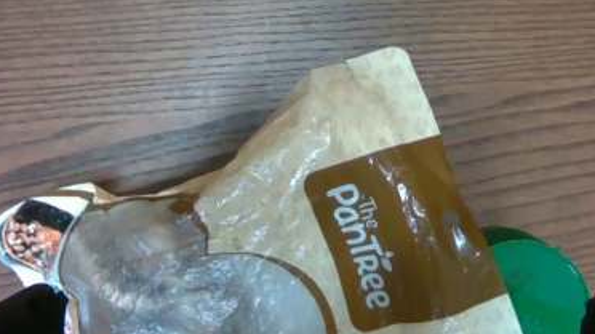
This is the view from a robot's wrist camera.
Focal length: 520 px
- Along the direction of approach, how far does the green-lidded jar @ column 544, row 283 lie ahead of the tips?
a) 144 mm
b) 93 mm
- b)
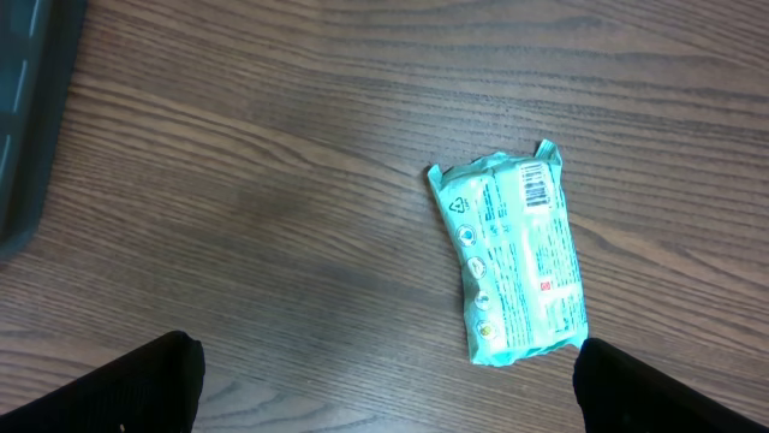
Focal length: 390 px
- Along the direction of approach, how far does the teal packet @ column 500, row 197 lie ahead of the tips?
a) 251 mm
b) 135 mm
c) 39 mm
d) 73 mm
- b)
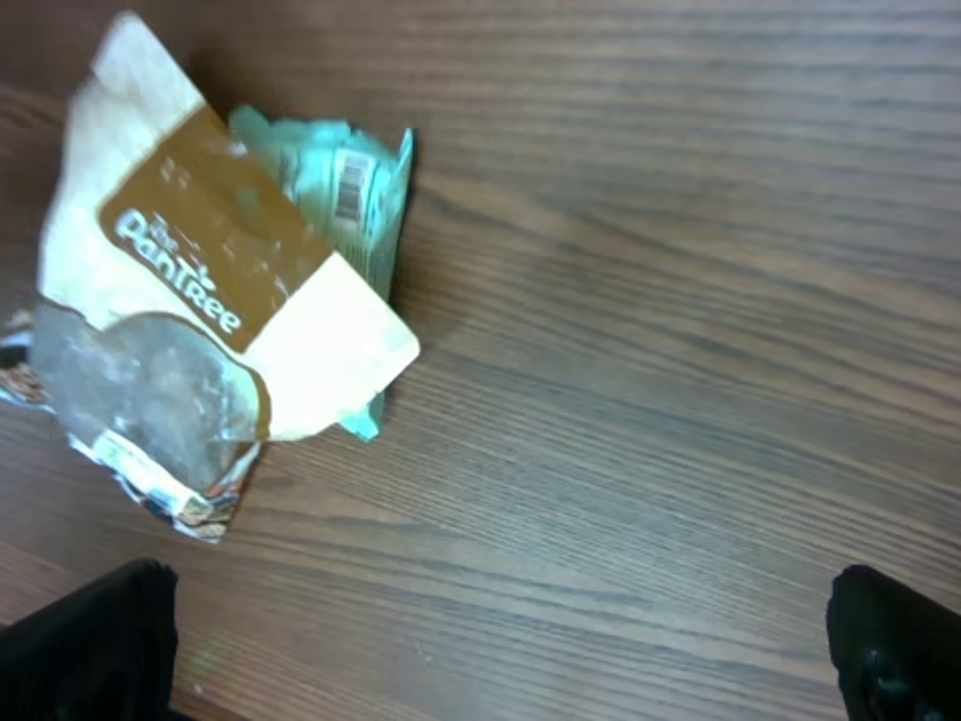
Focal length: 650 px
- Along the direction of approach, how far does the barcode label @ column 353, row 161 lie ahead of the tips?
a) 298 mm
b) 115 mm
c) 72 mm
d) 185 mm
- d)
